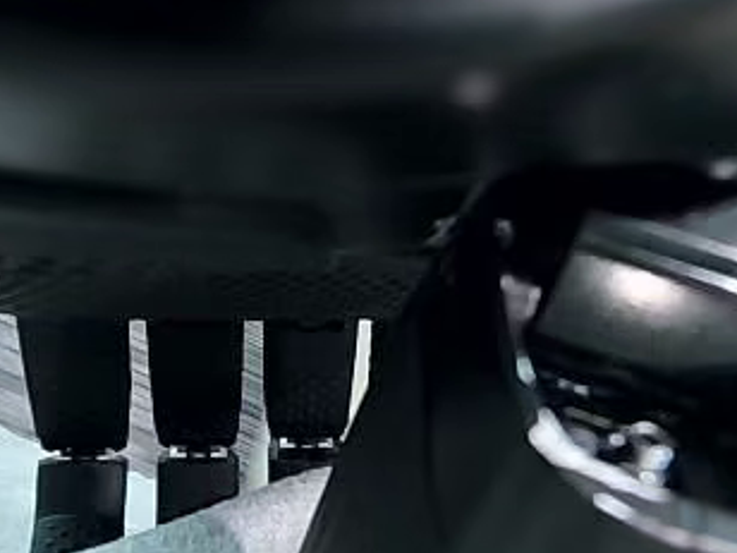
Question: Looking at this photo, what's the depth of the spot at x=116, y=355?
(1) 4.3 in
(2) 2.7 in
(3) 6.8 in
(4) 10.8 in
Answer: 1

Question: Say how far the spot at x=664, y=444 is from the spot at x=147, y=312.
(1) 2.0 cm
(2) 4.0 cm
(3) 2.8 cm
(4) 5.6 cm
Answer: 4

